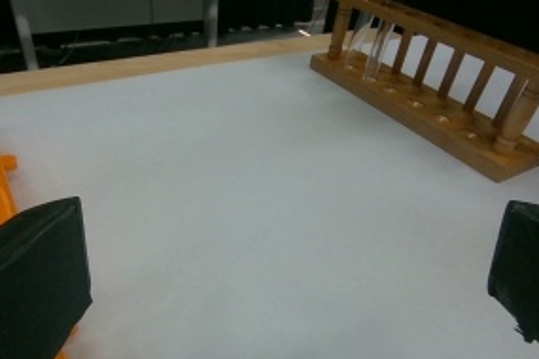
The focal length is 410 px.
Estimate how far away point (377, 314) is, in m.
0.210
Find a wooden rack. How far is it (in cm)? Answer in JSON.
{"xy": [485, 140], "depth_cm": 34.1}
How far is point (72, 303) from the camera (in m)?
0.079
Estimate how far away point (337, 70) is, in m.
0.432
